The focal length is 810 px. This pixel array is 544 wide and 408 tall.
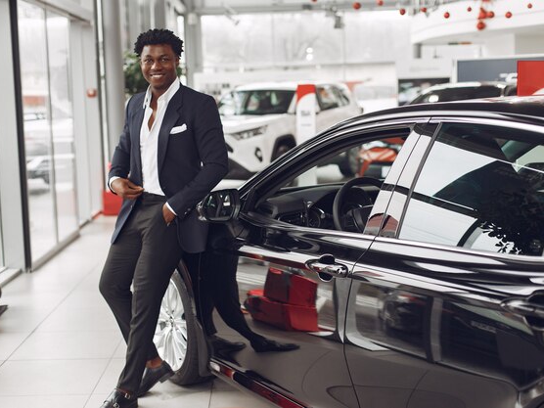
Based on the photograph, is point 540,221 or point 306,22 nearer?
point 540,221

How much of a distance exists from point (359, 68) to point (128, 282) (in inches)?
894

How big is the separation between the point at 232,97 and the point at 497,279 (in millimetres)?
11628

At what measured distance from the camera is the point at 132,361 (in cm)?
350

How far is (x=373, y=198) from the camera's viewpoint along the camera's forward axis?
3.65 meters

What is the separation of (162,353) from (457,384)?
203 cm

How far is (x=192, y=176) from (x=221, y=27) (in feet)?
74.9

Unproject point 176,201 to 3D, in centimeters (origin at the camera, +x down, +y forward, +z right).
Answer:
(-1, 336, -39)

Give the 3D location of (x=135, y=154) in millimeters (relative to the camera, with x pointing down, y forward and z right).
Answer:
(-217, 3535, -594)

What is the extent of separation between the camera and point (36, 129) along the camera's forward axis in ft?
25.6

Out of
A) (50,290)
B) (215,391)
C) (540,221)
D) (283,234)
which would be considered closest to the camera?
(540,221)

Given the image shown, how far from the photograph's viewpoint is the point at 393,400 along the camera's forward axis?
250 cm

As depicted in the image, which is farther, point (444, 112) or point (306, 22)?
point (306, 22)

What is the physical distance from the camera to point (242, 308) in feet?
10.8

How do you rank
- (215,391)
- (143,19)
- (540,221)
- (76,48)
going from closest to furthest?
(540,221)
(215,391)
(76,48)
(143,19)

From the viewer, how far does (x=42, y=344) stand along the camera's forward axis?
495 centimetres

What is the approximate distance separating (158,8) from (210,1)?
6.08 meters

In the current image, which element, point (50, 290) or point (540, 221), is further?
point (50, 290)

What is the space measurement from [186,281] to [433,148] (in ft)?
4.87

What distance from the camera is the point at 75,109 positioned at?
10465 millimetres

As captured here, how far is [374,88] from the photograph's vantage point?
23971 mm

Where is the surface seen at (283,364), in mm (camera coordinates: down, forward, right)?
(604, 3067, 42)

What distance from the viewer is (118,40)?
36.6 ft
